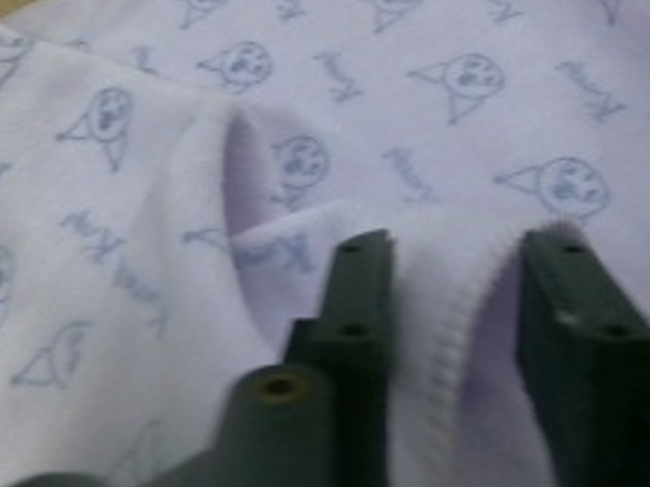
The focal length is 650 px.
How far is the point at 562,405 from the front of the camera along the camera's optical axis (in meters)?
0.078

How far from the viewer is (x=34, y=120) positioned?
229mm

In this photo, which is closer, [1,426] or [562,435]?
[562,435]

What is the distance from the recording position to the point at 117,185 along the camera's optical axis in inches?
8.13

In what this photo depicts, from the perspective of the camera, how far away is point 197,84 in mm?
235

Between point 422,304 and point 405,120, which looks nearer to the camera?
point 422,304

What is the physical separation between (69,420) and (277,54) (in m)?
0.135

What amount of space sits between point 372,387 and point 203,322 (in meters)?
0.090

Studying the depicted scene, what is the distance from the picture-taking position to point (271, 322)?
0.570 ft

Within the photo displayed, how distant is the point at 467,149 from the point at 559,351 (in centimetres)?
11.2

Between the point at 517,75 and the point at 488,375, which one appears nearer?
the point at 488,375

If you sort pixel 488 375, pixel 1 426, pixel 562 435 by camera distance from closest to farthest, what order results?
1. pixel 562 435
2. pixel 488 375
3. pixel 1 426

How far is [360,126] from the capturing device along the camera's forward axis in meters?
0.200

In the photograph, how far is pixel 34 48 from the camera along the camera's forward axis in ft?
0.798

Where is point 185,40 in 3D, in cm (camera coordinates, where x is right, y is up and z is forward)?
(-5.2, 7.7, 25.2)

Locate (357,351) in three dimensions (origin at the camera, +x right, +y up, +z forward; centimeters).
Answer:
(0.4, -1.3, 7.5)

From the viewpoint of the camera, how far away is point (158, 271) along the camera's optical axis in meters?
0.178

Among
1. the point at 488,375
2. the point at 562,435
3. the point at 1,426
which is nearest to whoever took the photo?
the point at 562,435

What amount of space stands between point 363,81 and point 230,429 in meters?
0.163

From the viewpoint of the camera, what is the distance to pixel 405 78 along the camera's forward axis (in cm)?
20.5

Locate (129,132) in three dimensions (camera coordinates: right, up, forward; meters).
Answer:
(-0.061, 0.035, 0.212)

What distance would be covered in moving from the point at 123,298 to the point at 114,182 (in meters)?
0.043
